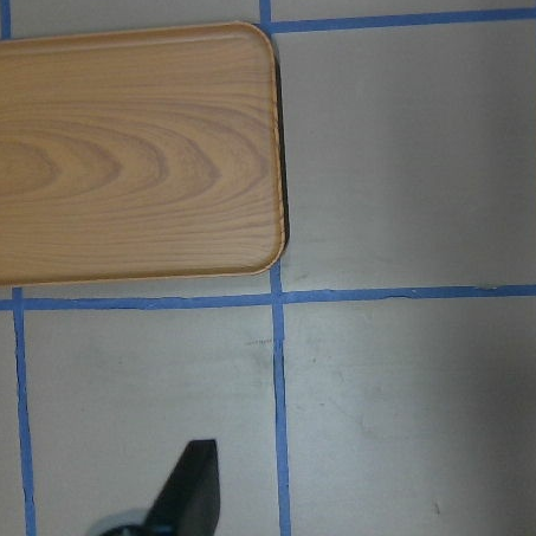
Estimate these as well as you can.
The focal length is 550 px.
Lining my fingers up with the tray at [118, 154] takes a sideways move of 21.1 cm left.
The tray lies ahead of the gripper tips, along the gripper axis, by 34.6 cm.
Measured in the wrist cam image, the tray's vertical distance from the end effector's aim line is 11.1 cm up.
